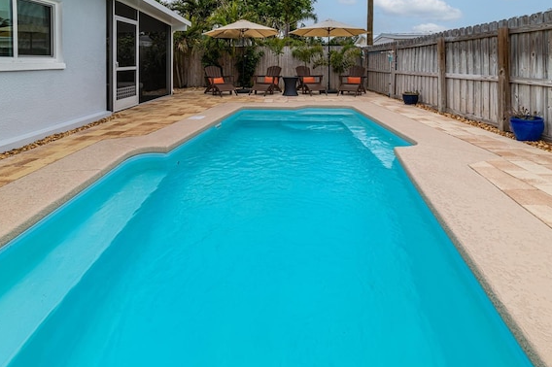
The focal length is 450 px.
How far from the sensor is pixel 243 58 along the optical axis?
16356mm

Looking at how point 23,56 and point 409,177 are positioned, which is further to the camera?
point 23,56

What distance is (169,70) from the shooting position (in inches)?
583

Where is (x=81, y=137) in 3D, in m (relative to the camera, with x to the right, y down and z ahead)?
(-2.97, -0.71, 6.91)

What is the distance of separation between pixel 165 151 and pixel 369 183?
275 cm

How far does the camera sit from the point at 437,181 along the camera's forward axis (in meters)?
4.35

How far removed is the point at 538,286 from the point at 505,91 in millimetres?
5497

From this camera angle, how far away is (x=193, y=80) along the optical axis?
17.9 m

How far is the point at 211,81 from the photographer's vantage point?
14248 millimetres

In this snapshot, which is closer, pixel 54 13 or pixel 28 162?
pixel 28 162

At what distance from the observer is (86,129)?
771 cm

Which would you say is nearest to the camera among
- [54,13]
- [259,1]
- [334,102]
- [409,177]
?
[409,177]

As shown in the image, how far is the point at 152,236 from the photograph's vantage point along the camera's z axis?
3.81 metres

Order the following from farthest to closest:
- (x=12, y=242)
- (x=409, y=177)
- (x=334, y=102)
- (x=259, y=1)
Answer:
(x=259, y=1)
(x=334, y=102)
(x=409, y=177)
(x=12, y=242)

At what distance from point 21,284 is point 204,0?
82.3 feet

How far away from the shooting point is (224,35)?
1471 centimetres

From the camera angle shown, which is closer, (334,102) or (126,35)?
(126,35)

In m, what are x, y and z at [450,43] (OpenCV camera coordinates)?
(3.63, -2.93, 9.32)

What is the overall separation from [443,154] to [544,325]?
3.79 meters

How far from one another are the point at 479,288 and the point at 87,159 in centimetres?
445

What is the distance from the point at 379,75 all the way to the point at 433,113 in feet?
19.0

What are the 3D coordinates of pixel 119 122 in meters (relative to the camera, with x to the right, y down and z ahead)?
(-2.94, -1.14, 8.48)

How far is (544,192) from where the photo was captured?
3.91 metres
